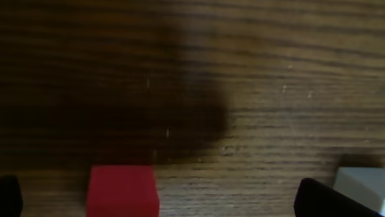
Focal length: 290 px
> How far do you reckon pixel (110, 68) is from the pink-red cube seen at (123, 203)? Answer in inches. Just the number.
2.1
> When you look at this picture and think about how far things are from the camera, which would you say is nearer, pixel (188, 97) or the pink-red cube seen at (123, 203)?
pink-red cube seen at (123, 203)
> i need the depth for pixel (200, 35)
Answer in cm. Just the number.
11.9
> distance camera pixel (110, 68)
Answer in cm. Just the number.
11.3
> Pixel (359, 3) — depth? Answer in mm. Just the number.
132
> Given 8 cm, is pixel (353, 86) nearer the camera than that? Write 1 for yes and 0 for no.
0
